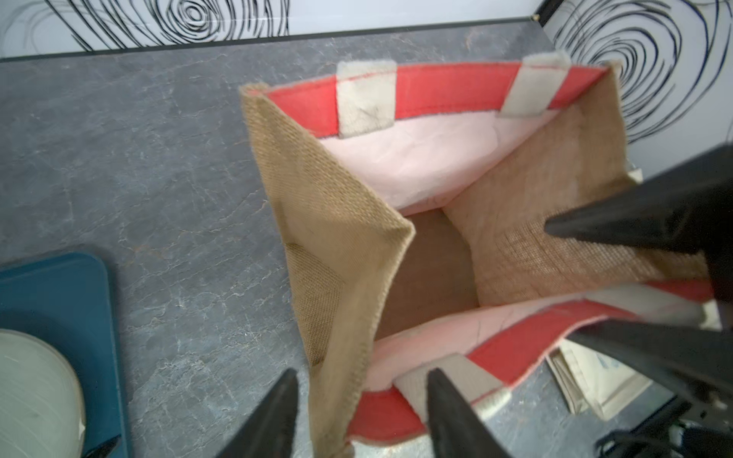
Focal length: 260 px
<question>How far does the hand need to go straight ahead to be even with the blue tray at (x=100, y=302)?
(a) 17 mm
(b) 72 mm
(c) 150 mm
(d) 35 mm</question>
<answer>(c) 150 mm</answer>
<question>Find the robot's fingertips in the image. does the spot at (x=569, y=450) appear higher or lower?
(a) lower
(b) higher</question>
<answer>(a) lower</answer>
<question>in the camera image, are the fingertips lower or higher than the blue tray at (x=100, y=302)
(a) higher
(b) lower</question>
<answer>(b) lower</answer>
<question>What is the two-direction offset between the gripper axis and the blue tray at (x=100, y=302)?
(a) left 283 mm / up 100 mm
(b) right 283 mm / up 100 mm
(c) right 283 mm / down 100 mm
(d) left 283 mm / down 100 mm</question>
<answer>(d) left 283 mm / down 100 mm</answer>
